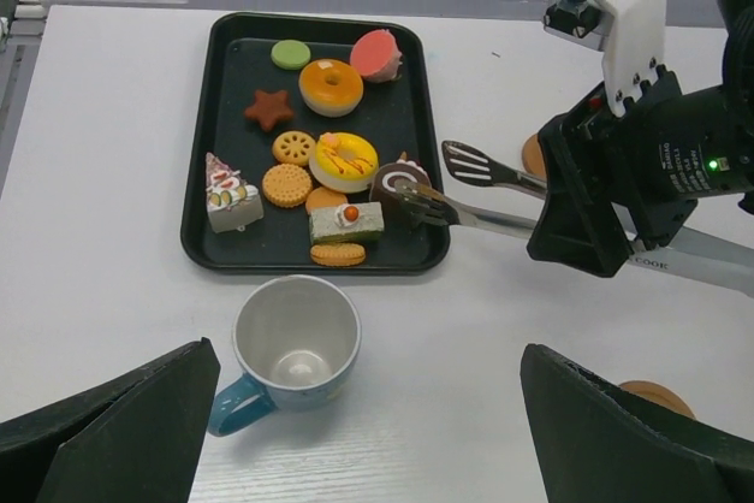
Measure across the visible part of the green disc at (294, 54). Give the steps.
Real span ≈ 4.3 cm
Opposite edges: (271, 54), (309, 54)
Span in pixels = 309 - 271 = 38 px
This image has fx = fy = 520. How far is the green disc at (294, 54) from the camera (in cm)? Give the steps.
Distance from the camera = focal length * real span / span in pixels = 520 * 4.3 / 38 = 58.8 cm
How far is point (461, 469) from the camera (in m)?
0.408
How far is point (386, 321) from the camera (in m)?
0.460
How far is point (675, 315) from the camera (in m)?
0.501
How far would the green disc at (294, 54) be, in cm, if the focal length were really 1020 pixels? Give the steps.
Distance from the camera = focal length * real span / span in pixels = 1020 * 4.3 / 38 = 115.4 cm
